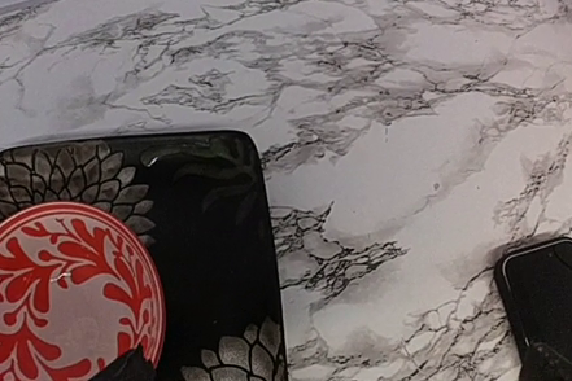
Input: Would a leftward sideways sweep of the gripper, in the camera's view, be the direction that could clip the phone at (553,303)?
Output: no
Input: For a narrow frame that holds only half the photo, right or left, which half should go in so the part of the black patterned tray at (190,193) is excluded?
Output: right
